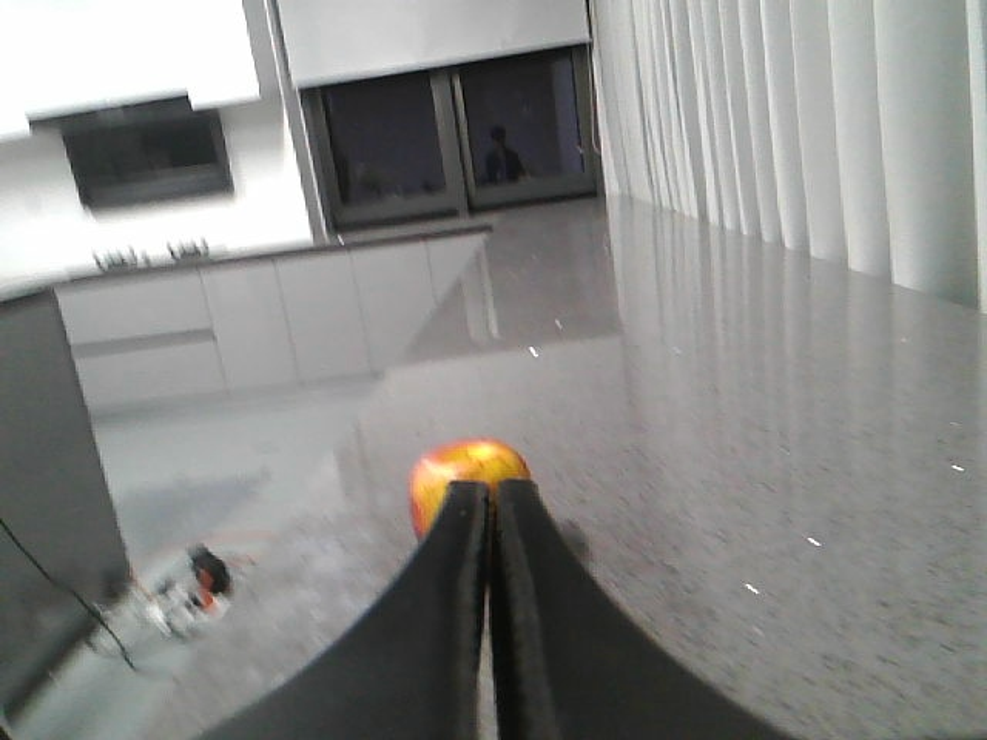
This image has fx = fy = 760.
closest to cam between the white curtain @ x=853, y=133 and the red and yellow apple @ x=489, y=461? The red and yellow apple.
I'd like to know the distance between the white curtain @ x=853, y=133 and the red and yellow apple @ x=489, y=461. 93.1 cm.
